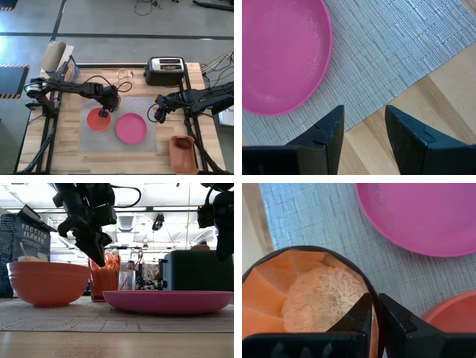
Sideways distance, fingertips to the plate @ (271, 53), in cm?

Left by 13.4 centimetres

How big a vertical shift, in the gripper frame, aims the gripper at the plate @ (271, 53), in cm?

Up by 1.9 centimetres

Can you tell how far the plate @ (271, 53) is from the camera, in cm?

~23.8 centimetres

